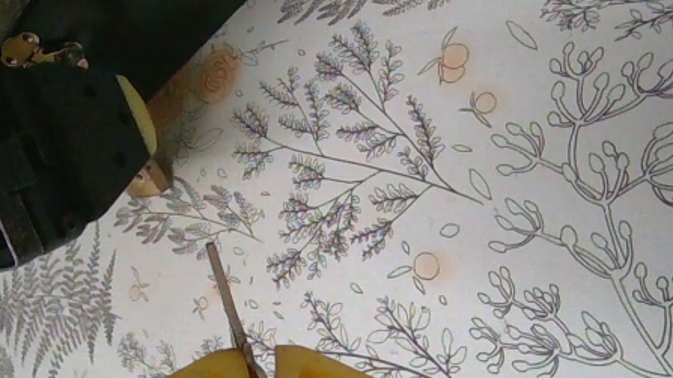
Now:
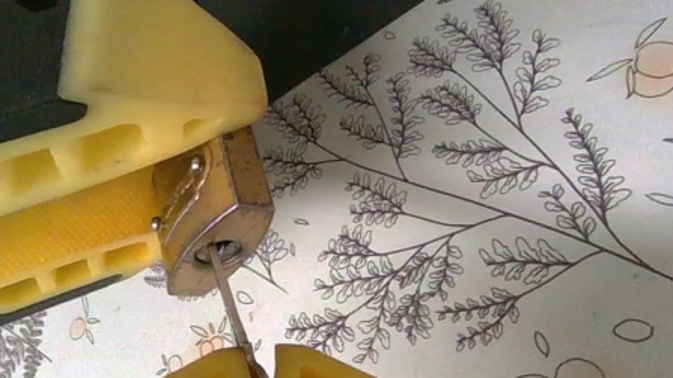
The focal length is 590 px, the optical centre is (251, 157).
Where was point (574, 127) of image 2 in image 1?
[413, 107]
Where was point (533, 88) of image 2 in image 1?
[389, 82]
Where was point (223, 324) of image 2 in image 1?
[228, 271]
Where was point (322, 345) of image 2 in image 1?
[288, 272]
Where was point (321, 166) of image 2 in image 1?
[271, 153]
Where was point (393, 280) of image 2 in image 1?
[323, 223]
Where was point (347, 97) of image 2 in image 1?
[280, 101]
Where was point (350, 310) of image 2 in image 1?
[301, 247]
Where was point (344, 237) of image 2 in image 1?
[291, 200]
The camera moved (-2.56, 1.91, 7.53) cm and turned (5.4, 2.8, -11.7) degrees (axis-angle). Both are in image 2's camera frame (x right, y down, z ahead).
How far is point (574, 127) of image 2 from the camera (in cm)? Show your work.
In image 1: (413, 107)
Lens distortion: small
Corrected for the turn = (413, 107) rotated by (-5.4, -2.8, 11.7) degrees = (383, 193)
Parallax in x = 383 - 574 = -191 px
Pixels from centre = 383 - 251 = 132 px
Depth = (focal length * move right - pixels from centre * move ahead) / parallax = (590 * (-2.56) - 132 * 7.53) / (-191) = (-1510.4 - 993.96) / (-191) = -2504.36 / (-191) = 13.1 cm
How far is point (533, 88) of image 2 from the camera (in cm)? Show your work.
In image 1: (389, 82)
Lens distortion: small
Corrected for the turn = (389, 82) rotated by (-5.4, -2.8, 11.7) degrees = (365, 164)
Parallax in x = 365 - 533 = -168 px
Pixels from centre = 365 - 251 = 114 px
Depth = (focal length * move right - pixels from centre * move ahead) / parallax = (590 * (-2.56) - 114 * 7.53) / (-168) = (-1510.4 - 858.42) / (-168) = -2368.82 / (-168) = 14.1 cm
